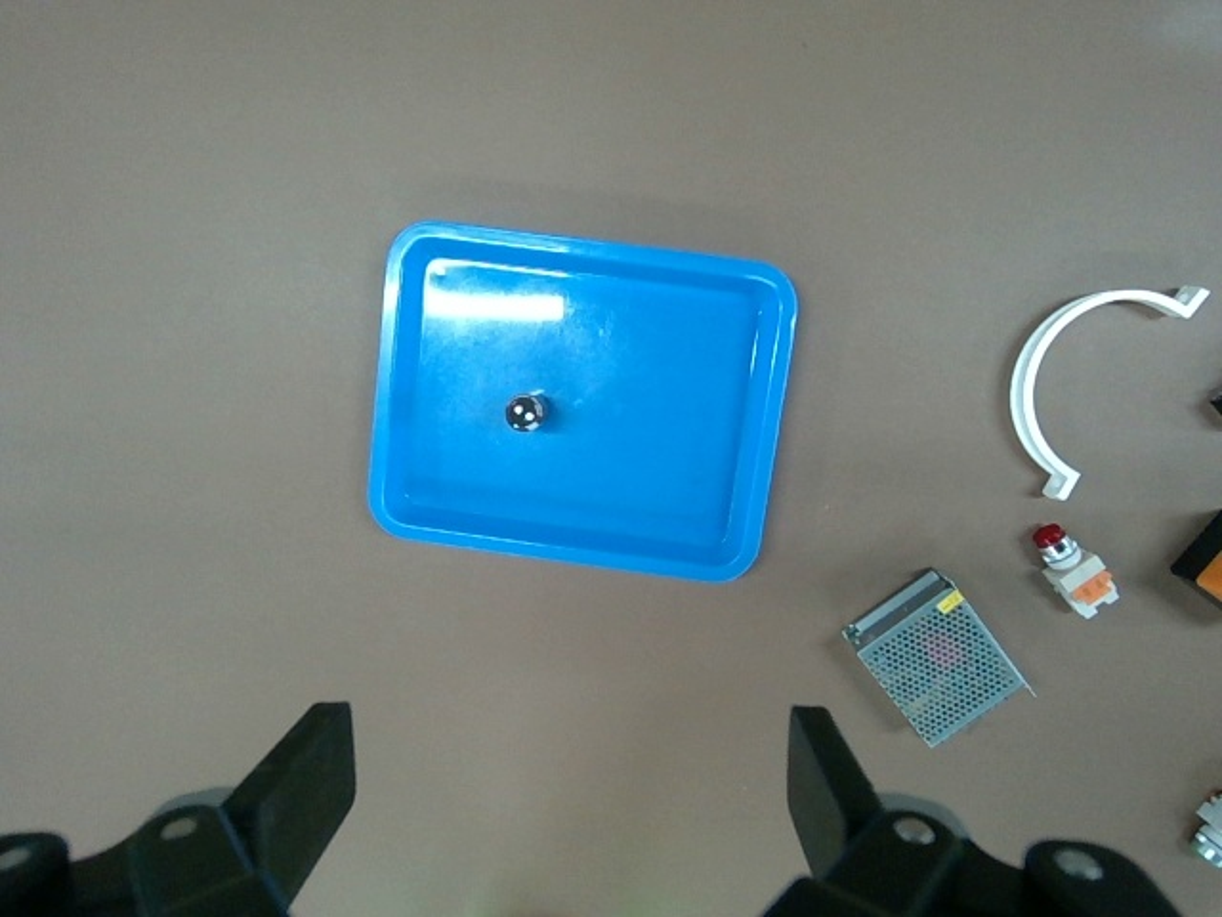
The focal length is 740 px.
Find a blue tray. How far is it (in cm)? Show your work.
Pixel: (646, 354)
Endpoints: (379, 374), (778, 427)
Size in the image = sqrt((778 - 379)^2 + (427 - 374)^2) = 403 px
Actual size: about 33.3 cm
Distance = focal length * actual size / size in the image = 740 * 33.3 / 403 = 61.1 cm
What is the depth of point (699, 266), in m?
0.590
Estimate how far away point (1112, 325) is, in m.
0.608
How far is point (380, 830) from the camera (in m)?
0.702
